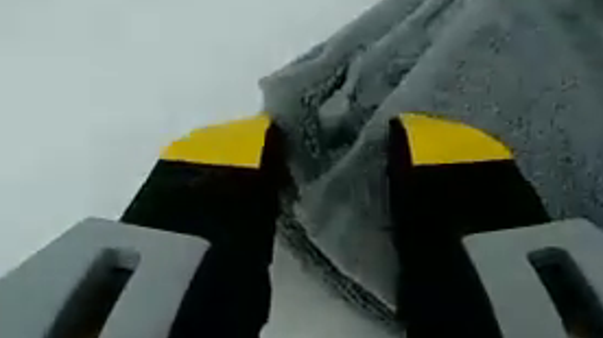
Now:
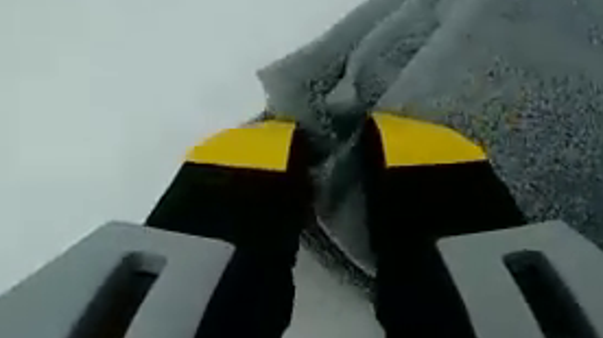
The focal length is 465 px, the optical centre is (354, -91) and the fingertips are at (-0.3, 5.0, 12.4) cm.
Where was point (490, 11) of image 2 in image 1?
[479, 37]
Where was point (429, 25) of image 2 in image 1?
[420, 46]
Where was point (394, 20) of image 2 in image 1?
[395, 35]
